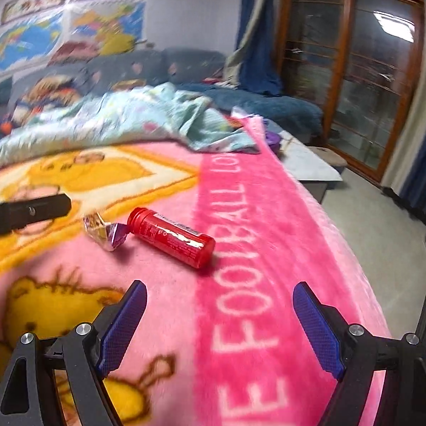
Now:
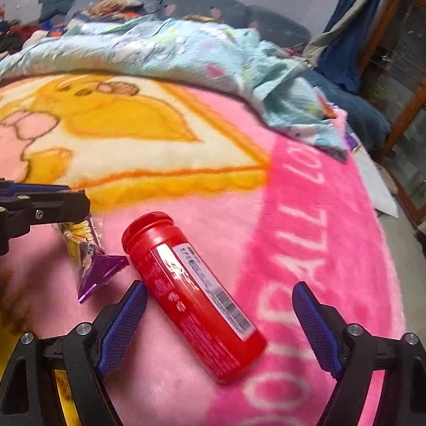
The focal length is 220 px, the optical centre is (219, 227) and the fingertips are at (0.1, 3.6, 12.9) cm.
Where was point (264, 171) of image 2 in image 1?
[197, 177]
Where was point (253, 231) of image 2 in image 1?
[196, 206]
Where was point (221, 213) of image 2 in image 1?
[176, 203]
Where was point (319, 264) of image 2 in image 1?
[243, 210]
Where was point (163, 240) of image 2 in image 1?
[147, 215]
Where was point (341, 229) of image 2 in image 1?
[258, 190]
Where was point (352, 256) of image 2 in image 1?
[268, 202]
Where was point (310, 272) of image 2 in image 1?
[237, 216]
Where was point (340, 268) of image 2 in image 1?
[259, 209]
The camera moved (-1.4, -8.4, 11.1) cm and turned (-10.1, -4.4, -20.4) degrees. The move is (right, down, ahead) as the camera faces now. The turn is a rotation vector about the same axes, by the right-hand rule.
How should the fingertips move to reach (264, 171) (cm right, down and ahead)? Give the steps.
In image 1: (197, 177)
Lens distortion: small
Without the rotation = (197, 177) rotated by (10.1, 4.4, 20.4) degrees = (240, 133)
Parallax in y = 133 - 171 = -38 px
Pixels from centre = 133 - 227 = -94 px
Depth = (focal length · move down - pixels from centre · move ahead) / parallax = (220 · (-8.4) - (-94) · 11.1) / (-38) = (-1848 - (-1043.4)) / (-38) = -804.6 / (-38) = 21.2 cm
Right of the camera ≈ 4.4 cm
Down from the camera ≈ -5.6 cm
Offset = (right, down, depth) - fingertips = (4.4, -5.6, 21.2) - (0.1, 3.6, 12.9) = (4.3, -9.2, 8.3) cm
Would the fingertips close on that exact spot? no
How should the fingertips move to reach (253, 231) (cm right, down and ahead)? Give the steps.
In image 1: (196, 206)
Lens distortion: small
Without the rotation = (196, 206) rotated by (10.1, 4.4, 20.4) degrees = (228, 163)
Parallax in y = 163 - 231 = -68 px
Pixels from centre = 163 - 227 = -64 px
Depth = (focal length · move down - pixels from centre · move ahead) / parallax = (220 · (-8.4) - (-64) · 11.1) / (-68) = (-1848 - (-710.4)) / (-68) = -1137.6 / (-68) = 16.7 cm
Right of the camera = (x - centre x) · depth / focal length = (253 - 219) · 16.7 / 220 = 2.6 cm
Down from the camera = (y - centre y) · depth / focal length = (231 - 227) · 16.7 / 220 = 0.3 cm
Offset = (right, down, depth) - fingertips = (2.6, 0.3, 16.7) - (0.1, 3.6, 12.9) = (2.5, -3.3, 3.8) cm
Would the fingertips close on that exact spot? no
